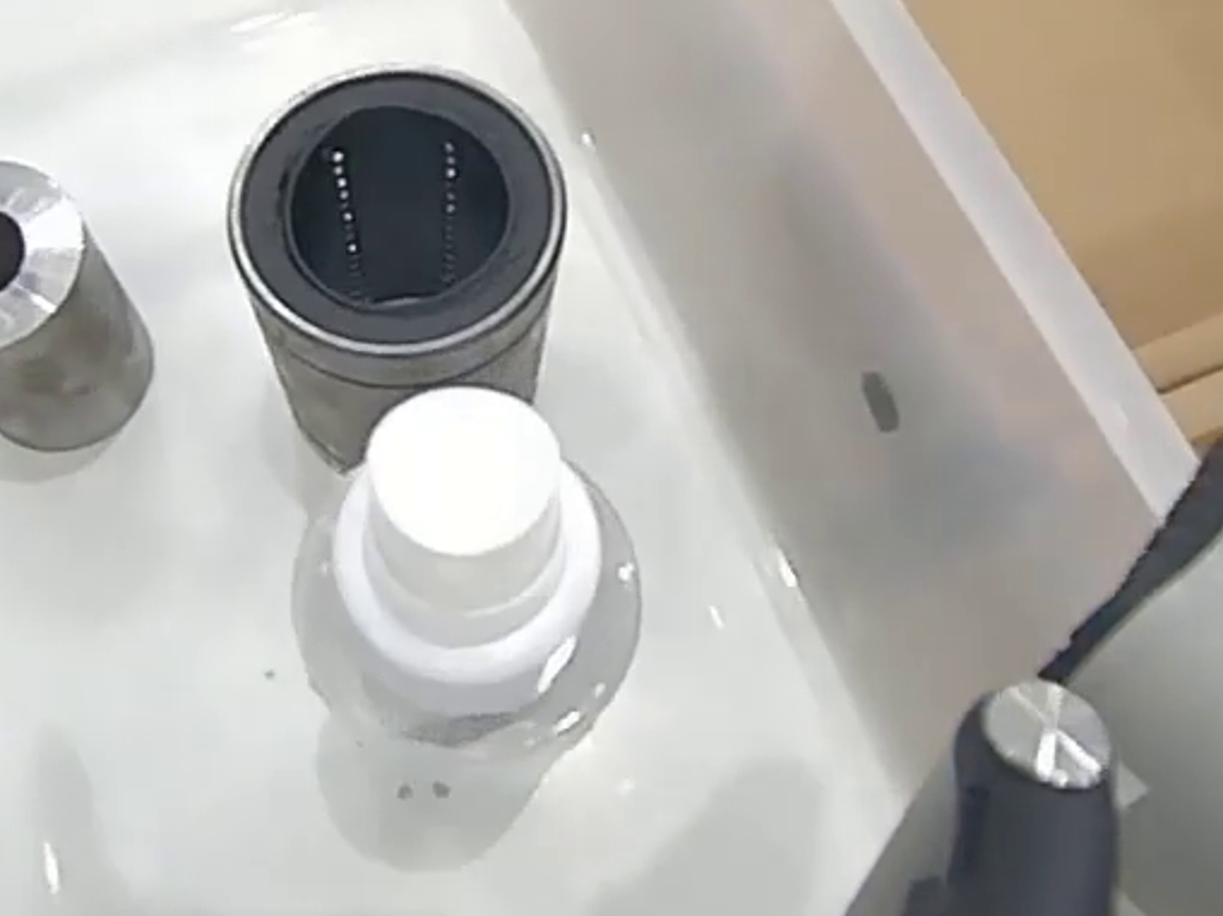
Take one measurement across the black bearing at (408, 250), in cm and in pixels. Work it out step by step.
Real size ≈ 4.9 cm
Opposite edges: (253, 305), (563, 196)
Size in the image = √((563 − 253)² + (305 − 196)²) = 329 px
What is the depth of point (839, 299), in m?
0.177
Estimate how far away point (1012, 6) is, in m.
0.266
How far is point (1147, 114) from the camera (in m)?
0.255
